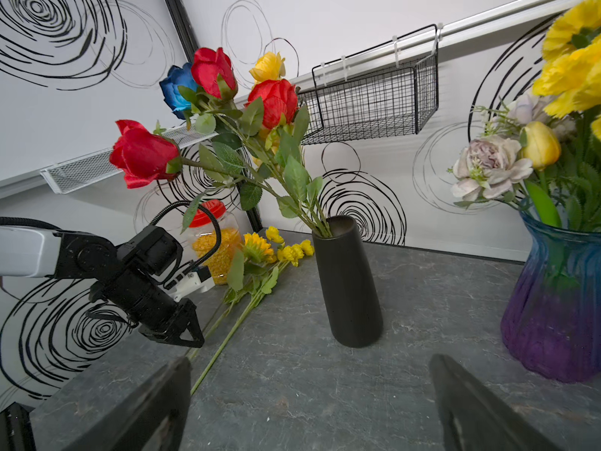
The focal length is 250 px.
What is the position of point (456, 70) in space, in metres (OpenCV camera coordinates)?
(0.289, -0.268, 0.452)

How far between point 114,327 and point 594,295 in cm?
94.9

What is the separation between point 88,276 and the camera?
365mm

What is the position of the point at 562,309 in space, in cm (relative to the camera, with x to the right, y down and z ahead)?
(31.6, 9.4, 29.0)

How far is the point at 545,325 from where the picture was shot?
0.309 m

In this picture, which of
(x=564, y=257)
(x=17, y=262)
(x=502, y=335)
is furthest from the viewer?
(x=502, y=335)

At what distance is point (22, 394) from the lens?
0.577 metres

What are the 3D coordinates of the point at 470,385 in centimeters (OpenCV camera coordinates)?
(5.1, 4.5, 7.3)

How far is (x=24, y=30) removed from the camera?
538 mm

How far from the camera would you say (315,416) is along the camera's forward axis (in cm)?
37.4

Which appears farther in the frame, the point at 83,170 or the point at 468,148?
the point at 83,170

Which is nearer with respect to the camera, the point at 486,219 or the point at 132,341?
the point at 486,219

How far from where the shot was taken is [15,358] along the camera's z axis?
1.854 ft

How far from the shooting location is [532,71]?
0.395 metres

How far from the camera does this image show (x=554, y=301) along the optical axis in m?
0.294

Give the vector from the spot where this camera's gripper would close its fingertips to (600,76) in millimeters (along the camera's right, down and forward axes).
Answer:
(198, -144, 65)

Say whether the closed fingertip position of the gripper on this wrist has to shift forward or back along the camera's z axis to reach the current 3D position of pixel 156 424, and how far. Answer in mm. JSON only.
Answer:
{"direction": "back", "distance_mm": 18}

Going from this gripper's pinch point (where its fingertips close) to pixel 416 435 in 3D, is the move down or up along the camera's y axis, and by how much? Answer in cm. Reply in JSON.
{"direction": "down", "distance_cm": 20.2}

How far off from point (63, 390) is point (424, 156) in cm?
92.0

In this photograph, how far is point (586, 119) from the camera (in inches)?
8.19

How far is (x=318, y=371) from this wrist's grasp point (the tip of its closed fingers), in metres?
0.385

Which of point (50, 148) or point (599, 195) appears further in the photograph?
point (50, 148)

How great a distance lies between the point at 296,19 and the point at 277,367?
2.268 feet

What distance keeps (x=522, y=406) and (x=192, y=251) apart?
84.3cm

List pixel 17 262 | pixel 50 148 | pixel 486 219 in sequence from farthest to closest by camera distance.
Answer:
pixel 50 148
pixel 486 219
pixel 17 262

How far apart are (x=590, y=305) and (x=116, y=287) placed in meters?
0.621

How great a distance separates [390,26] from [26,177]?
784 millimetres
